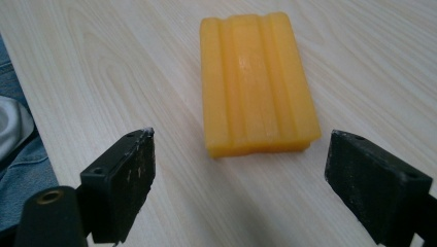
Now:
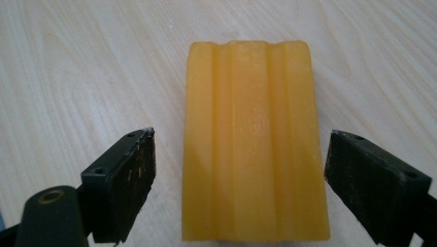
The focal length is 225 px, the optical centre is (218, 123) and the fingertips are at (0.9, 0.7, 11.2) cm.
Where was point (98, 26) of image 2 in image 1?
[126, 24]
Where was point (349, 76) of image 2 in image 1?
[323, 43]
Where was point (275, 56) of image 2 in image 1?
[265, 25]
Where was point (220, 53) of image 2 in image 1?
[223, 25]
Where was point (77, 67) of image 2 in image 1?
[111, 53]
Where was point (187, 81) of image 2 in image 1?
[200, 53]
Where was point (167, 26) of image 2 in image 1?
[179, 21]
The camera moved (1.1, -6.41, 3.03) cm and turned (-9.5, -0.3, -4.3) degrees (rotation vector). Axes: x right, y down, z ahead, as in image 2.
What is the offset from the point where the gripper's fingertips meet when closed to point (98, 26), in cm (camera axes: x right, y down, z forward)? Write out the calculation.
Match in image 1: (126, 24)
Lens distortion: small
Corrected for the turn = (126, 24) rotated by (9.5, 0.3, 4.3) degrees = (128, -32)
Disparity in y = -32 - 26 = -58 px
Pixels from centre = -32 - 123 = -155 px
Depth = (focal length * move down - pixels from centre * move ahead) / disparity = (225 * (-6.41) - (-155) * 3.03) / (-58) = (-1442.25 - (-469.65)) / (-58) = -972.6 / (-58) = 16.8 cm
Right of the camera = (x - centre x) * depth / focal length = (98 - 218) * 16.8 / 225 = -9.0 cm
Down from the camera = (y - centre y) * depth / focal length = (26 - 123) * 16.8 / 225 = -7.2 cm
From the fingertips = (right, down, depth) - fingertips = (-9.0, -7.2, 16.8) - (0.9, 0.7, 11.2) = (-9.9, -7.9, 5.6) cm
Between the fingers? no
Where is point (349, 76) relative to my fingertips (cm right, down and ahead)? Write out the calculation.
Match in image 1: (323, 43)
Lens distortion: small
Corrected for the turn = (323, 43) rotated by (9.5, 0.3, 4.3) degrees = (340, 7)
Disparity in y = 7 - 76 = -69 px
Pixels from centre = 7 - 123 = -116 px
Depth = (focal length * move down - pixels from centre * move ahead) / disparity = (225 * (-6.41) - (-116) * 3.03) / (-69) = (-1442.25 - (-351.48)) / (-69) = -1090.77 / (-69) = 15.8 cm
Right of the camera = (x - centre x) * depth / focal length = (349 - 218) * 15.8 / 225 = 9.2 cm
Down from the camera = (y - centre y) * depth / focal length = (76 - 123) * 15.8 / 225 = -3.3 cm
From the fingertips = (right, down, depth) - fingertips = (9.2, -3.3, 15.8) - (0.9, 0.7, 11.2) = (8.3, -4.0, 4.6) cm
Between the fingers? no
